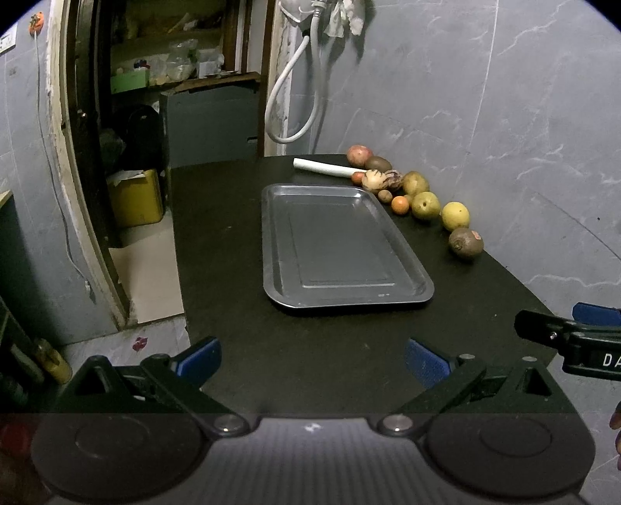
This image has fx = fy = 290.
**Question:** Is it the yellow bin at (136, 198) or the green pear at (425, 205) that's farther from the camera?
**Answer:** the yellow bin

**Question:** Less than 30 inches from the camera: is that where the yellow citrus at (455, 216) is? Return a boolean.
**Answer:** true

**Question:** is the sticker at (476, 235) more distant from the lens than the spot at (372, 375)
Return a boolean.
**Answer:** true

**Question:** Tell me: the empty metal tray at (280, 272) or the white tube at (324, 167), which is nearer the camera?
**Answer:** the empty metal tray

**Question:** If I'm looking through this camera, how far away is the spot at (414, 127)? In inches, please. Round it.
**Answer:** 21 inches

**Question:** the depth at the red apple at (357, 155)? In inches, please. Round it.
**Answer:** 25 inches

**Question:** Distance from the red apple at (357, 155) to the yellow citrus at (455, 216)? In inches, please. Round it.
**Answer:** 12 inches

